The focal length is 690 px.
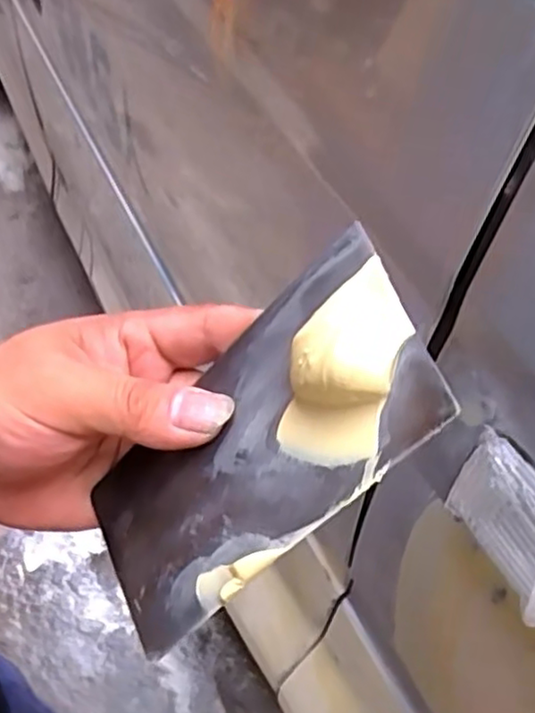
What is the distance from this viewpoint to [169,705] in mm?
1194

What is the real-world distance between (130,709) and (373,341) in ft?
3.948

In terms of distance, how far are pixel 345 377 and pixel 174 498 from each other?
79mm

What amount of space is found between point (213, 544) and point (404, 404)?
0.075m

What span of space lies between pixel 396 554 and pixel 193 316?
6.30 inches

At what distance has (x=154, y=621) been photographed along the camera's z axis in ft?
0.721

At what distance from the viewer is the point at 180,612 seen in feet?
0.701

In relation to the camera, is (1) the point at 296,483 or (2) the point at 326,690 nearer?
(1) the point at 296,483

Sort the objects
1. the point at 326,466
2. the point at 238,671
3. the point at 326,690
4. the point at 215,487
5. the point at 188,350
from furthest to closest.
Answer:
the point at 238,671, the point at 326,690, the point at 188,350, the point at 215,487, the point at 326,466

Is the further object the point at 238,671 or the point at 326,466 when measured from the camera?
the point at 238,671

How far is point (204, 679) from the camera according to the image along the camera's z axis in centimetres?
121.9

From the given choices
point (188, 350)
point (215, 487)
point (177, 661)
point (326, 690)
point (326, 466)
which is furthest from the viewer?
point (177, 661)

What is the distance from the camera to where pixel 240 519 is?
21.2 cm

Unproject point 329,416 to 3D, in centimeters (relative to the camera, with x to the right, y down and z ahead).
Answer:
(1.9, 1.9, 20.7)

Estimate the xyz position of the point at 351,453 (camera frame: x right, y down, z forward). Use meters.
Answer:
(0.024, 0.029, 0.198)

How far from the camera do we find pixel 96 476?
26.2 centimetres

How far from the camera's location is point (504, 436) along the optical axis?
0.775ft

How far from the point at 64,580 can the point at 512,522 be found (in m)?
1.297

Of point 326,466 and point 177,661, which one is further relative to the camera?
point 177,661

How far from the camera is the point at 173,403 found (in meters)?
0.230

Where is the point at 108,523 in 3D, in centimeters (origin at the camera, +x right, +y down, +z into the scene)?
(-5.9, 6.3, 25.2)

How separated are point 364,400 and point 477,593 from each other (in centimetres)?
12.0

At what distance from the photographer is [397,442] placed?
19.1 cm
